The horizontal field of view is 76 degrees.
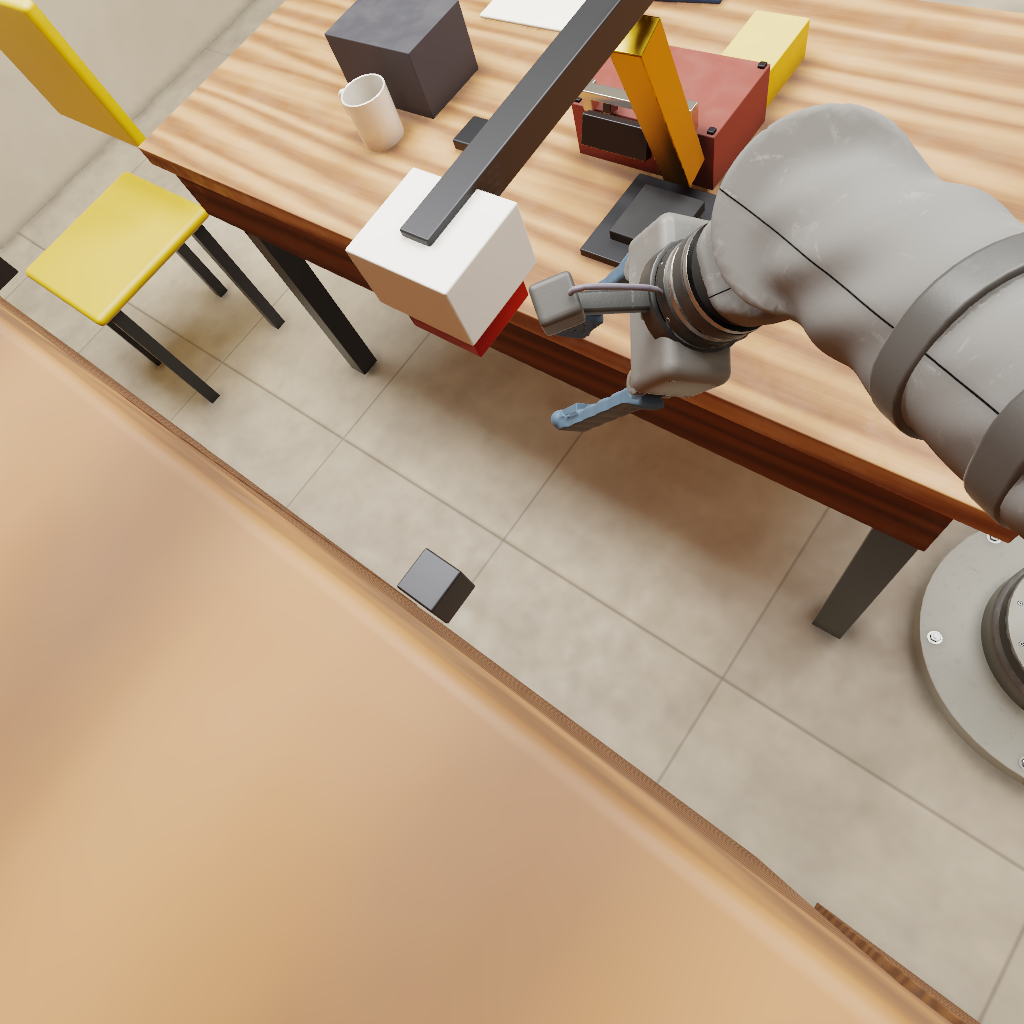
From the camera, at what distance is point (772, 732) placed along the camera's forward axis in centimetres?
130.0

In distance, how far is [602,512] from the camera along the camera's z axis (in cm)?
158.2

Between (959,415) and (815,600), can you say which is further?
(815,600)

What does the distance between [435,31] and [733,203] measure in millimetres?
977

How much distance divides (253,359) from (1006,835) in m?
2.23

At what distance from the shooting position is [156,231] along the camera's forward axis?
5.715 ft

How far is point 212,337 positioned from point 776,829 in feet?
7.06

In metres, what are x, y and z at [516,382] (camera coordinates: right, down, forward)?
(0.012, -0.359, 1.802)

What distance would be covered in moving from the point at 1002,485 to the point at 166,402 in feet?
7.67

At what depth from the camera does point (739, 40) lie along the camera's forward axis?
35.58 inches

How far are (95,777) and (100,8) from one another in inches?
145.25

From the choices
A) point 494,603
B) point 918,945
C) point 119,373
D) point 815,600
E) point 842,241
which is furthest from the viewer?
point 119,373

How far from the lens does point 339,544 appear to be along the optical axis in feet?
5.70

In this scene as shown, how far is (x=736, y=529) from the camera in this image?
1.48 meters

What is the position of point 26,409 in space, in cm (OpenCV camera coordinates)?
(-6.3, -1.3, 8.4)

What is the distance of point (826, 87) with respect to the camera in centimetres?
90.2

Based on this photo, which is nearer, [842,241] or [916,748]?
[842,241]

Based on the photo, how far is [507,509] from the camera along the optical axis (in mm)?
1651

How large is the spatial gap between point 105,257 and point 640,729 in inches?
71.71

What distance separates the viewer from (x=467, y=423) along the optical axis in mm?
1789

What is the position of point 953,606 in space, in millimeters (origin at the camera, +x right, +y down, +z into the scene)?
(859, 184, 1267)

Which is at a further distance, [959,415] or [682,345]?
[682,345]

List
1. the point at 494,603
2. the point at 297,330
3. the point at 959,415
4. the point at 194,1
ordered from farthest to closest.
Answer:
the point at 194,1, the point at 297,330, the point at 494,603, the point at 959,415
